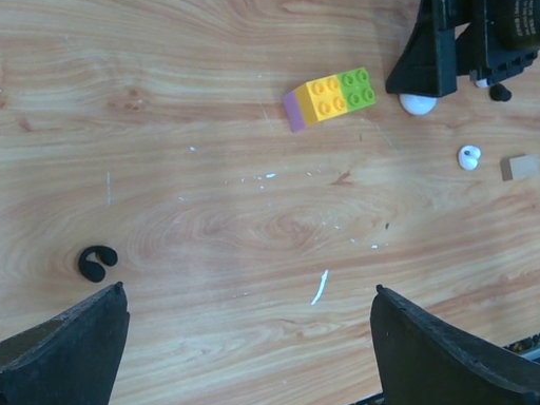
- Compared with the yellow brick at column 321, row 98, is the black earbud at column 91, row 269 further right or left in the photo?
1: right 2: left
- 2
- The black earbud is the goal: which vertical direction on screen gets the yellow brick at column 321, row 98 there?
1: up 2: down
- 2
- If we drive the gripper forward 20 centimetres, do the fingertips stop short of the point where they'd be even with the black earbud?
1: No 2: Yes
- 1
